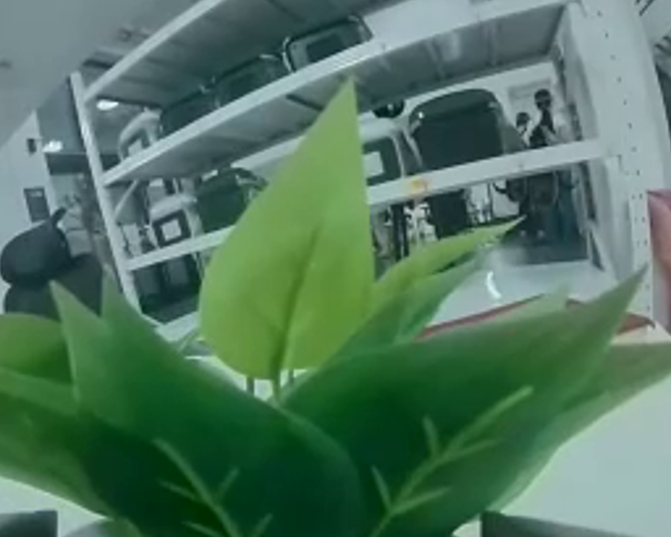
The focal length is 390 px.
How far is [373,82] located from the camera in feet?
4.57

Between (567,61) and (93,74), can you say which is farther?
(93,74)

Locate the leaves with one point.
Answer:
(292, 297)

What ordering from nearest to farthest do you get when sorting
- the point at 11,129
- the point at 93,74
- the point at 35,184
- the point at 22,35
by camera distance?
1. the point at 22,35
2. the point at 11,129
3. the point at 35,184
4. the point at 93,74

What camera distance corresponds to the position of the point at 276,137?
186.4cm

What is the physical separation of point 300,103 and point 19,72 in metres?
2.67

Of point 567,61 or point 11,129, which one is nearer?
point 567,61

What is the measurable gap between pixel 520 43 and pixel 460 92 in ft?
1.09

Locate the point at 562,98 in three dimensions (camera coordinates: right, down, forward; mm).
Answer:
(871, -659, 1426)

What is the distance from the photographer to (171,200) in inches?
66.80

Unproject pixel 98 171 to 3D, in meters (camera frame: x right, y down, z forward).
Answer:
(-1.066, -0.481, 1.612)

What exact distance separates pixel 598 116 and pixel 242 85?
49.24 inches

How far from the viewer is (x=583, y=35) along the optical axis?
1191 millimetres

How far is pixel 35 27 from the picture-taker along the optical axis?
205.7cm

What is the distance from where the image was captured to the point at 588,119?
1.33m

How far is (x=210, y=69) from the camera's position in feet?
5.80

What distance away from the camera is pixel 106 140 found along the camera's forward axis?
5355mm

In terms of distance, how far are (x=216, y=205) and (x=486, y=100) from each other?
3.466 ft
